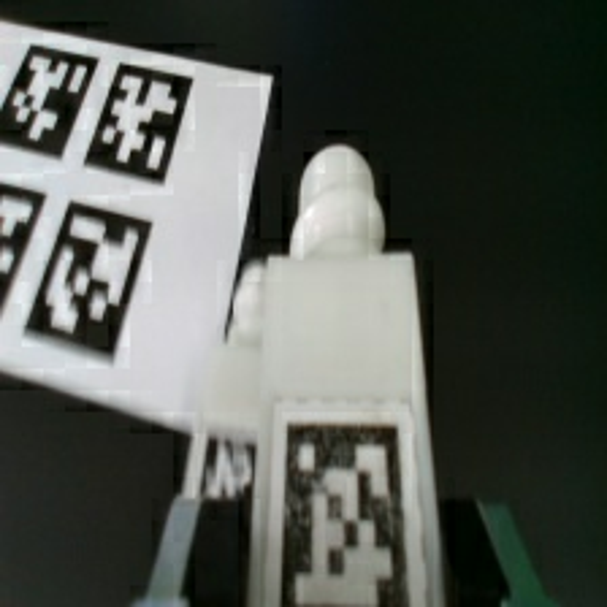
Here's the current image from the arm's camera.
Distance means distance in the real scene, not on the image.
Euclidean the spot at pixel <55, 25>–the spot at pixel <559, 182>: 12 inches.
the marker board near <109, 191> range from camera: 9 inches.
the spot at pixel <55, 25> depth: 11 inches.
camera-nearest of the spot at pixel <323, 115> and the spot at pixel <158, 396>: The spot at pixel <158, 396>.
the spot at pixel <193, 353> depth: 8 inches.
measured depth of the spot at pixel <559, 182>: 9 inches.
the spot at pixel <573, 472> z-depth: 7 inches.
